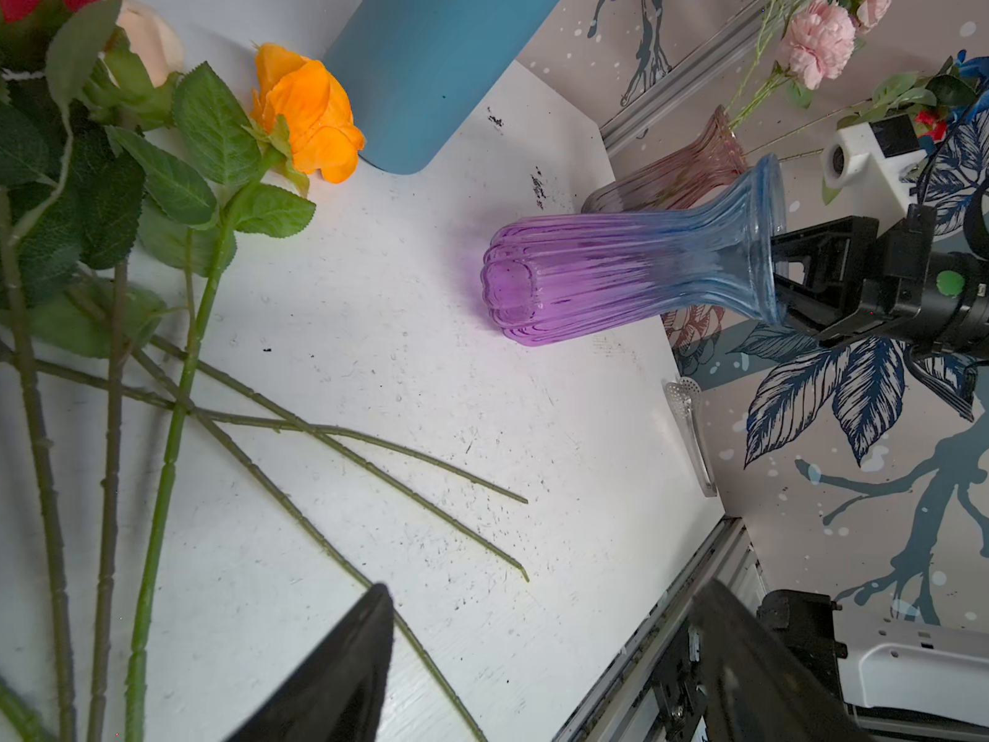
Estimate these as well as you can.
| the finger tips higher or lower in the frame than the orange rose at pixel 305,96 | Lower. |
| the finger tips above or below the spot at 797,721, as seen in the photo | Above. |
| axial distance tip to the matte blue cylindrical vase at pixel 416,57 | 10.6in. |
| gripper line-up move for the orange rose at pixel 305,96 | 5.5in to the left / 4.3in up. |
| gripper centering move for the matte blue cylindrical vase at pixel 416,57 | 3.1in to the left / 5.2in up. |
